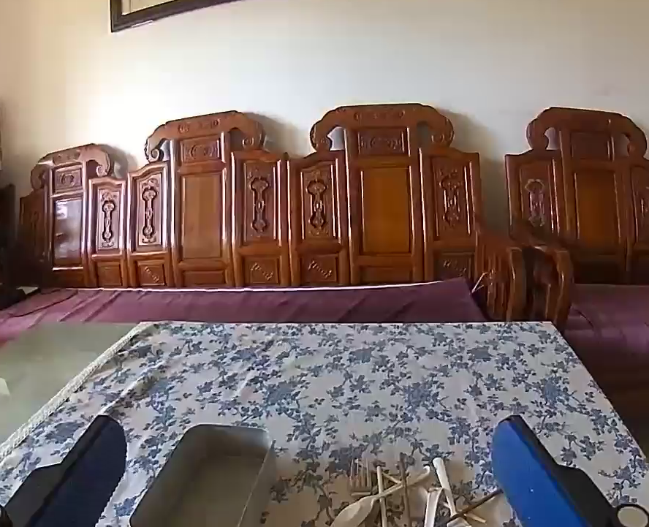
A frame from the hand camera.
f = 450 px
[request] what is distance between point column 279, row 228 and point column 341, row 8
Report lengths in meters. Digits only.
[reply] 0.89
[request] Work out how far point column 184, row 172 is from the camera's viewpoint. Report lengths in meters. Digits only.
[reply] 1.72
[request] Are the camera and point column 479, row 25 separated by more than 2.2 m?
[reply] No.
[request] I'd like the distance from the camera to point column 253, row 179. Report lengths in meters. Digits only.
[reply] 1.67
